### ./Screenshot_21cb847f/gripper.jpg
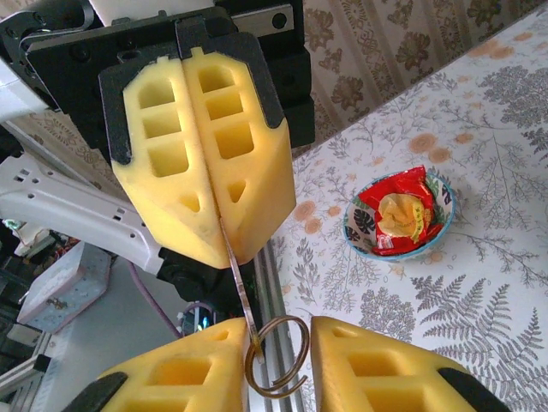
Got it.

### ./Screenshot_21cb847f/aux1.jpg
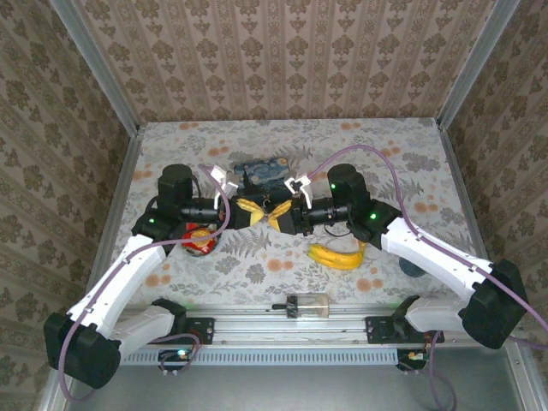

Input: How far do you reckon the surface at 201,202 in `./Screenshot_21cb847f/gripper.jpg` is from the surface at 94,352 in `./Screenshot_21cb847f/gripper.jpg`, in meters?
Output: 0.673 metres.
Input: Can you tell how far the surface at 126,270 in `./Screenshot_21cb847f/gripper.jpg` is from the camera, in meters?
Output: 0.737 metres.
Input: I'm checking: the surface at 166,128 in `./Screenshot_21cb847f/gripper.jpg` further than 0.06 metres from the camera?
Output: Yes.
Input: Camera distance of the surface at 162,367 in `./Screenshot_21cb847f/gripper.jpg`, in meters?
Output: 0.068 metres.
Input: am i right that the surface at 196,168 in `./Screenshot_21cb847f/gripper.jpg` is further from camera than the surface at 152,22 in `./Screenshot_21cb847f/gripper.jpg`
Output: No.
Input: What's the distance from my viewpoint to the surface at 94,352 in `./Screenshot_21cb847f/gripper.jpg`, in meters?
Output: 0.613 metres.
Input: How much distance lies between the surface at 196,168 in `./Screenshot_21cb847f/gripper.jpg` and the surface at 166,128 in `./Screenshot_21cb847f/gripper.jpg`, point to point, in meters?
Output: 0.020 metres.
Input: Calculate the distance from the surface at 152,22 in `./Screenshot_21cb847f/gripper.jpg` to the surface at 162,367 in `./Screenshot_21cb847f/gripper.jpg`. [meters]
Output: 0.110 metres.
